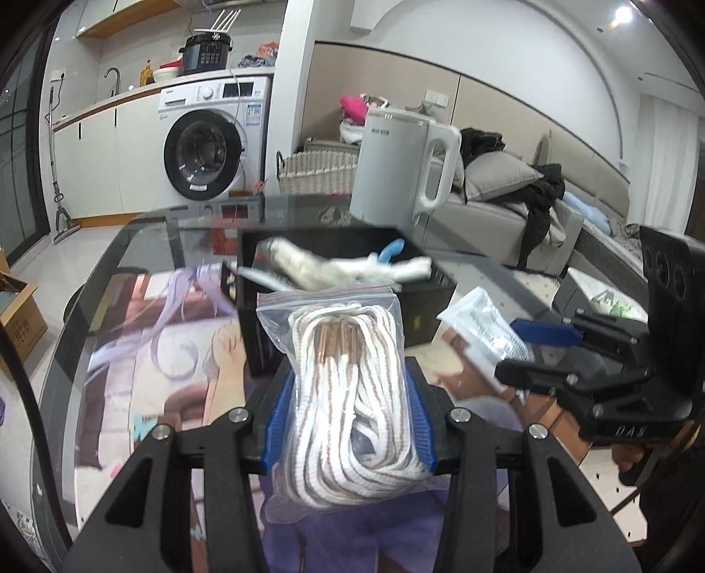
**Question:** Please verify whether the lens is less than 0.086m from the spot at (x=378, y=303). (Y/N)
**Answer:** N

**Question:** In terms of distance from the camera, by what margin does the spot at (x=249, y=79) exceed the spot at (x=382, y=235)? Round it.
**Answer:** The camera's distance to the spot at (x=249, y=79) is greater than its distance to the spot at (x=382, y=235) by 0.61m.

**Question:** Tell me how far into the scene the spot at (x=164, y=297) sits, measured from the camera. Round it.
**Answer:** The spot at (x=164, y=297) has a depth from the camera of 0.26m.

